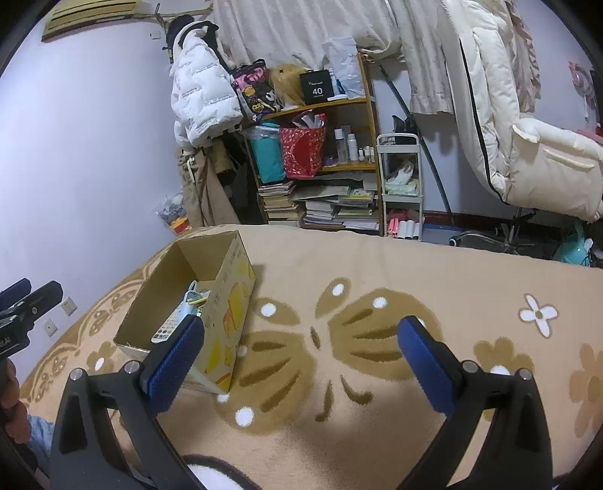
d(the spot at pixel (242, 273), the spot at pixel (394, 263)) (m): 0.276
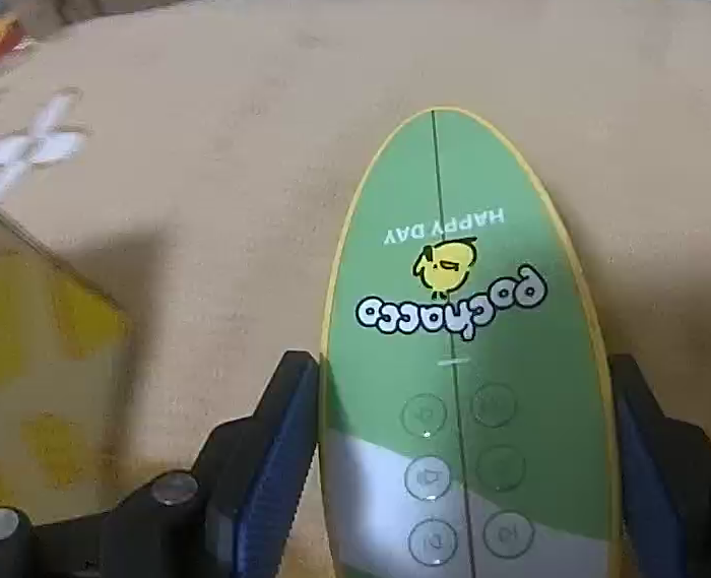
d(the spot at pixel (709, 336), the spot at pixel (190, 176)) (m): 0.221
